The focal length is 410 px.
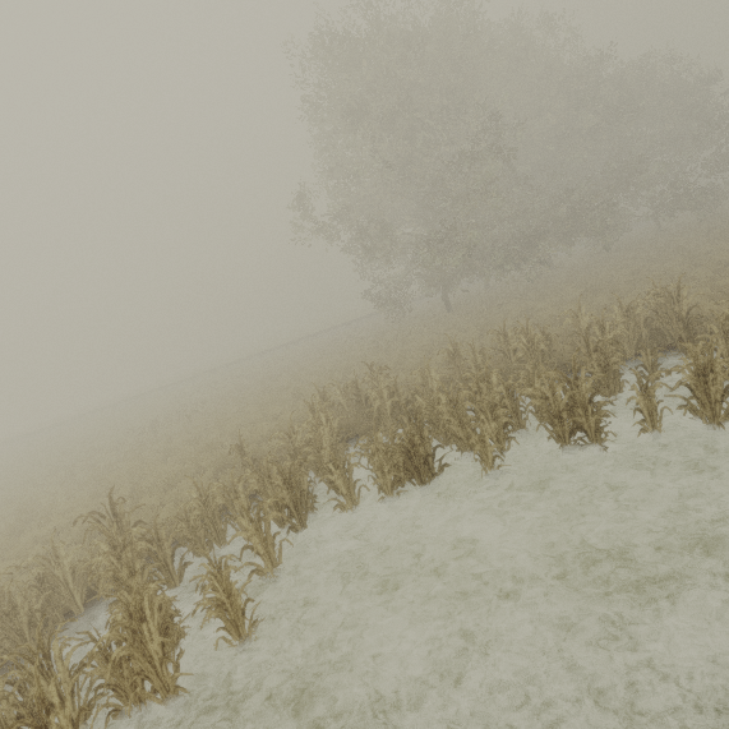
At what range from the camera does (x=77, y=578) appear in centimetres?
845

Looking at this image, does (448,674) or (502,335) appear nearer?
(448,674)

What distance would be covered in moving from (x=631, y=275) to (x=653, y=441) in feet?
48.1

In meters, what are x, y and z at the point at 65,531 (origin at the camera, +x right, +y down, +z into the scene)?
(-8.17, 4.56, 11.07)

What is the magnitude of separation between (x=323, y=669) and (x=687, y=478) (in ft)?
20.9

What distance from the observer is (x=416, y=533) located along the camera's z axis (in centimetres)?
778

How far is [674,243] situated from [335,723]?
28.5 meters

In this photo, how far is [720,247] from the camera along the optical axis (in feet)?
61.3

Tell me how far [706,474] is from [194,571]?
9392mm

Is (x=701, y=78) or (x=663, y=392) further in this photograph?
(x=701, y=78)

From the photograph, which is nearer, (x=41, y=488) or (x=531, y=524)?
(x=531, y=524)

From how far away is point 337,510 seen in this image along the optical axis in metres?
9.13

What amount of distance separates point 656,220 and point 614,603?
33.6 m

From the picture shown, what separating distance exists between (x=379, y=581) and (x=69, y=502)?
1185 centimetres

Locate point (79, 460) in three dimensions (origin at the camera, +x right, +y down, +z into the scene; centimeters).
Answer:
(-1444, 483, 2044)

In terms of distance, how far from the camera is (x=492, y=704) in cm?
464

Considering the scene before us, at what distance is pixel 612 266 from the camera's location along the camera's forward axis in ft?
79.2

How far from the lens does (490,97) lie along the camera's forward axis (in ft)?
84.6

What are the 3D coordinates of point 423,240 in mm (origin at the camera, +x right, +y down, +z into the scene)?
(3043, -6485, 21250)

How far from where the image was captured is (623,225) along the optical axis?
28.1m

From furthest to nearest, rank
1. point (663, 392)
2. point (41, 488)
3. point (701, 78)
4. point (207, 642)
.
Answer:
point (701, 78) > point (41, 488) > point (663, 392) > point (207, 642)

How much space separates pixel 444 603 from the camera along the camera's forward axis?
613 centimetres

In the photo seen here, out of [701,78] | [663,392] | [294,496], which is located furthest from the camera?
[701,78]
